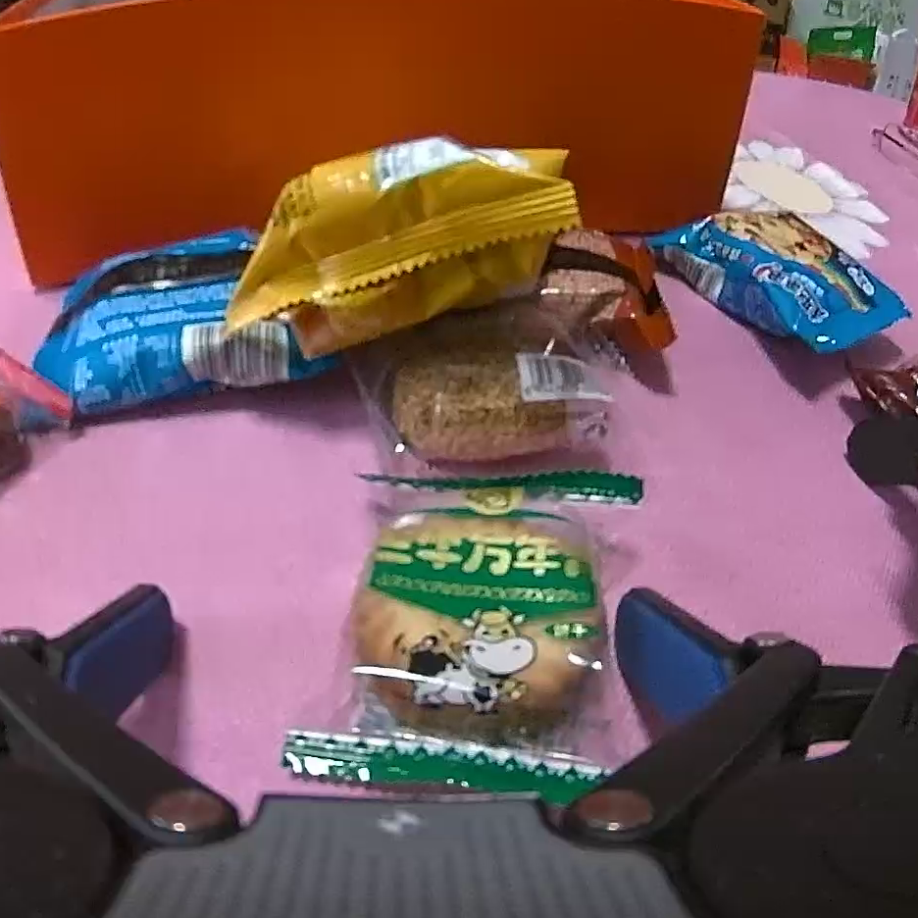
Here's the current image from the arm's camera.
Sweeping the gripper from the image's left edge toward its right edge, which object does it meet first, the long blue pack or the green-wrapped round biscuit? the long blue pack
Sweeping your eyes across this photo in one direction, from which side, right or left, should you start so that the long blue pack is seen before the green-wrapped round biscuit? left
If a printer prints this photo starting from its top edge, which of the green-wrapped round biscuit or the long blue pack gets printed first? the long blue pack
